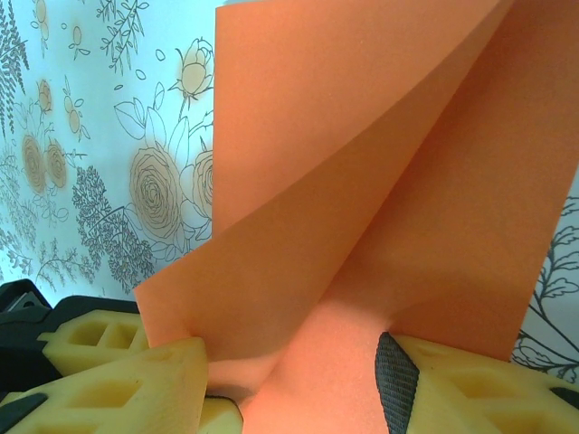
### The orange paper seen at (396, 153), left or right of the fingertips, and how much in cm? No need to be exact. Answer in JSON. Positive means right.
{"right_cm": 2}

### How far must the end effector move forward until its tips are level with the orange paper in cm? No need to be exact. Answer in JSON.
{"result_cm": 1}

### From the wrist camera's point of view, how high or low is the orange paper relative to the gripper's aim in cm? No need to be exact. Answer in JSON. Count down as positive.
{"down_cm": -5}

